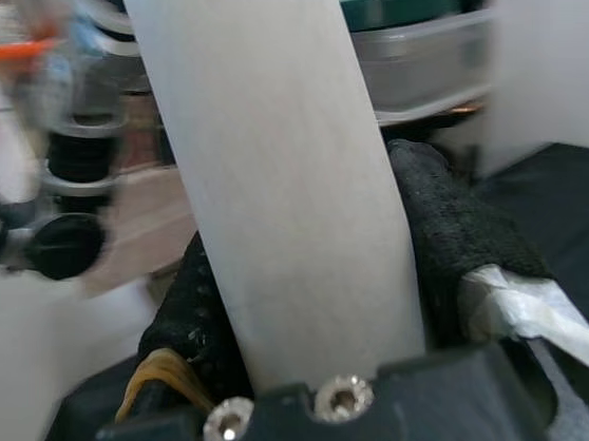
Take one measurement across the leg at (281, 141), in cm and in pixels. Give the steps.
Physical size ≈ 3.1 cm
Opposite edges: (180, 173), (373, 113)
Size in pixels = √((373 - 180)² + (173 - 113)²) = 202 px
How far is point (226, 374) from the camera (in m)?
0.063
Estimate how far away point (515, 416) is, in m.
0.051
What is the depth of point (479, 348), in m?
0.058
